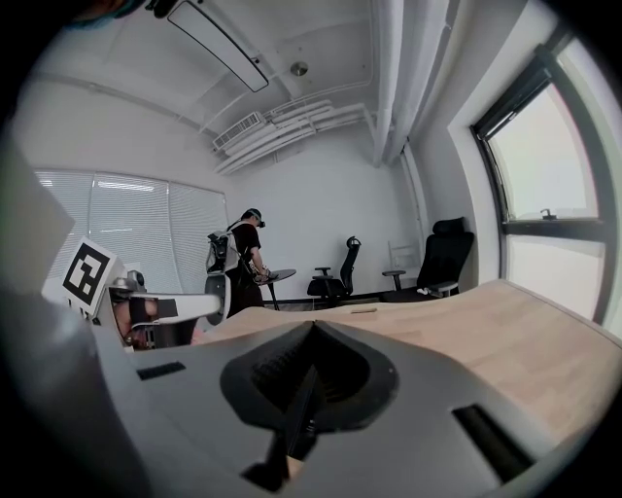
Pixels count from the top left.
What's the length of the vector from pixel x=348, y=149 to pixel x=177, y=266 in centimetres? Format: JSON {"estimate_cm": 318}
What's the length of the vector from pixel x=372, y=139 to pixel x=386, y=280 in centimetres? Format: JSON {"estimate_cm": 228}
What's the length of the vector from pixel x=387, y=175 to pixel x=325, y=222 in centimetres? Format: JSON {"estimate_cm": 122}
For my depth test, please say which of pixel x=293, y=217 and pixel x=386, y=280 is the farther object. Format: JSON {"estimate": "pixel x=293, y=217"}
